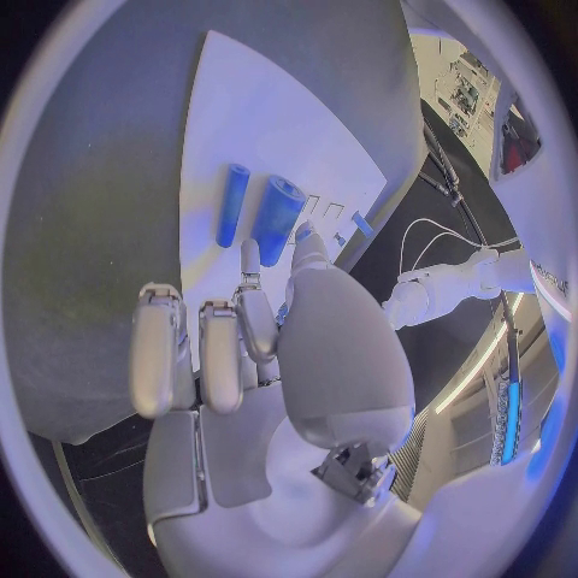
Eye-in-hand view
the blue cylinder located at (282, 204), width
(in inches) A rough figure will do. ~1 inch
